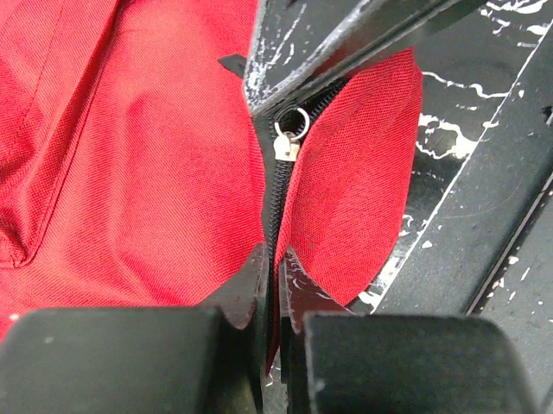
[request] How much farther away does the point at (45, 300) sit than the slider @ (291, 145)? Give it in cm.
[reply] 3.9 centimetres
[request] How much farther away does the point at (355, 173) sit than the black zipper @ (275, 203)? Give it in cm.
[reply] 3.0 centimetres
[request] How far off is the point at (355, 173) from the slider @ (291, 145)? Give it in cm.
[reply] 4.4 centimetres
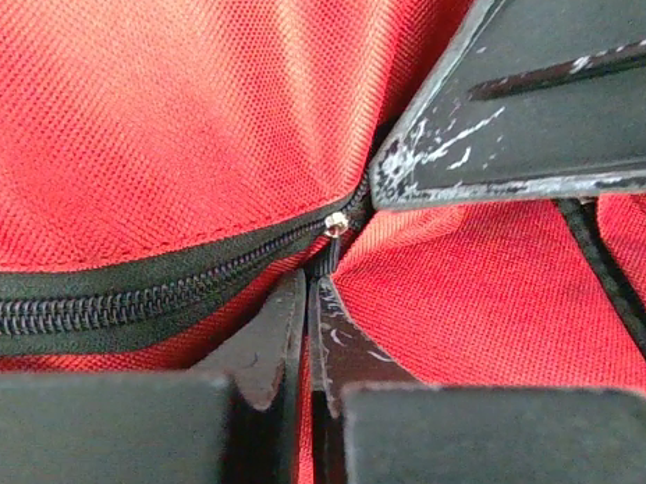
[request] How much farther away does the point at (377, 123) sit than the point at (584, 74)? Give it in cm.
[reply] 3.4 centimetres
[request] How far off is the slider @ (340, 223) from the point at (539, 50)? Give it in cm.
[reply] 5.9 centimetres
